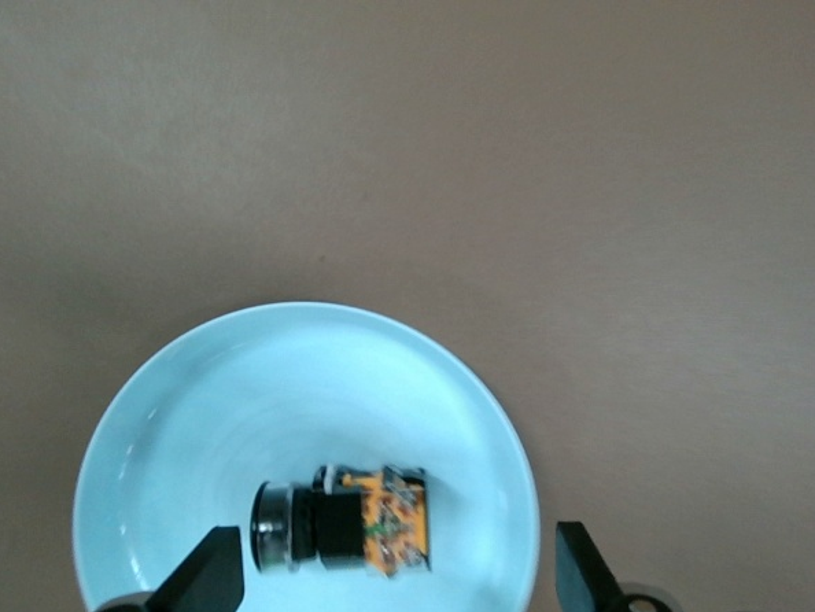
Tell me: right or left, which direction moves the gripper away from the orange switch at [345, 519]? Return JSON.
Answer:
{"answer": "right"}
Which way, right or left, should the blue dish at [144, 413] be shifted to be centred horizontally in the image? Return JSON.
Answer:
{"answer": "right"}
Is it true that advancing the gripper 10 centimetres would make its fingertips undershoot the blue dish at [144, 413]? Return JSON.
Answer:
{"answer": false}
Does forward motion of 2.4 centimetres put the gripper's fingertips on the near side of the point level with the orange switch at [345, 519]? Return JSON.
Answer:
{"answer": true}
